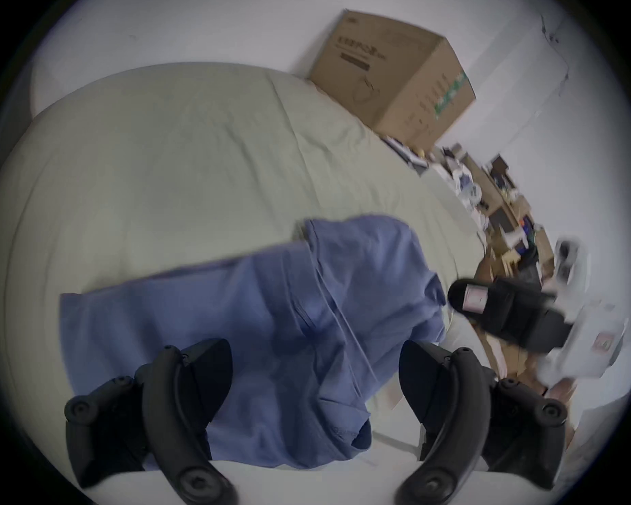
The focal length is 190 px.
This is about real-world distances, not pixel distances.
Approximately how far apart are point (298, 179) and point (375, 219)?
0.401 ft

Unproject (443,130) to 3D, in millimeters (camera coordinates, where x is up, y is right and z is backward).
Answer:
(655, 683, -752)

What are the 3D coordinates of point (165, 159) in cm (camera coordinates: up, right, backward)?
(11.9, -19.2, -18.1)

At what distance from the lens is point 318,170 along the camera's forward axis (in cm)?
29.8

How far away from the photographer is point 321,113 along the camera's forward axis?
1.553 feet

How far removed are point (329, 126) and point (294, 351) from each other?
0.505 m

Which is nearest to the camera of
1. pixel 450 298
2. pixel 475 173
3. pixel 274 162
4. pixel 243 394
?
pixel 243 394

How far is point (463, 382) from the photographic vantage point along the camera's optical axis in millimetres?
43

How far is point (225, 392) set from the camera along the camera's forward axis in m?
0.076

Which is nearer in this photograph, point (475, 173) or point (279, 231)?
point (279, 231)

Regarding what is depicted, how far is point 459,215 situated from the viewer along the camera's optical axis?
21.42 inches

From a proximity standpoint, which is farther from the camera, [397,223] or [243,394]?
[397,223]

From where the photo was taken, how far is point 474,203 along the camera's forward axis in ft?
1.727

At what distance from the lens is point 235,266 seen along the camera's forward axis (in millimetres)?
155

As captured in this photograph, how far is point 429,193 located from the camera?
546 millimetres

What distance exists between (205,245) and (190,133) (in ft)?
0.673

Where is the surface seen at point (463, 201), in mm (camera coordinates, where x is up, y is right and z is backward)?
(187, 536, -555)

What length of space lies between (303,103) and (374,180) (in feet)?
1.156

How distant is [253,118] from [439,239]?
48.2cm

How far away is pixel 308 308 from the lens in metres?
0.159

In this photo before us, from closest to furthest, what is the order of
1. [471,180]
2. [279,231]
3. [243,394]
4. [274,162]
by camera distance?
1. [243,394]
2. [279,231]
3. [274,162]
4. [471,180]

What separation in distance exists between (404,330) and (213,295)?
0.185m

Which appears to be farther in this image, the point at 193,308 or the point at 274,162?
the point at 274,162
